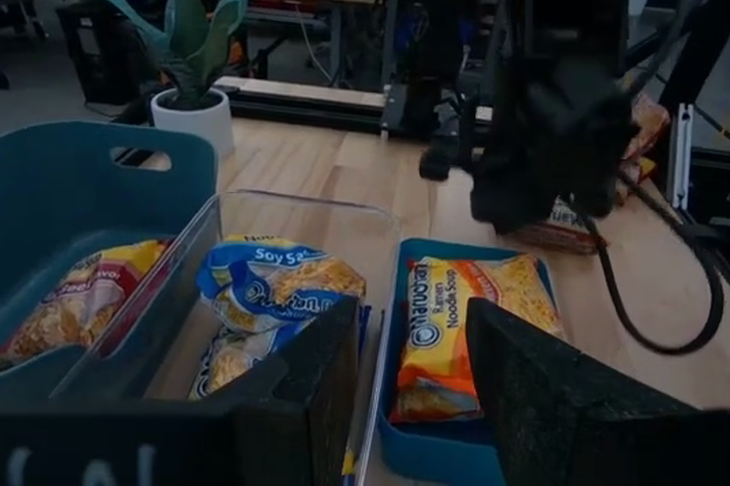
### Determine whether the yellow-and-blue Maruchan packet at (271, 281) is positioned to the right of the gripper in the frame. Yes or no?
no

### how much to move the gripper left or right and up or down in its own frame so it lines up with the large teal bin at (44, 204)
12.6 inches to the left; 1.9 inches down

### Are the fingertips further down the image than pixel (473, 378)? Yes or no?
no

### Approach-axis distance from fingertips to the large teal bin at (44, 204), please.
11.6 inches

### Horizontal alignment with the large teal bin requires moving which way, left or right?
left

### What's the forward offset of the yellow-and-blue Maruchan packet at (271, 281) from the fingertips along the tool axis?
7.2 inches

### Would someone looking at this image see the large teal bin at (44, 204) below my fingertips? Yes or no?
no

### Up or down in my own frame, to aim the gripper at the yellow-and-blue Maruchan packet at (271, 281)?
down

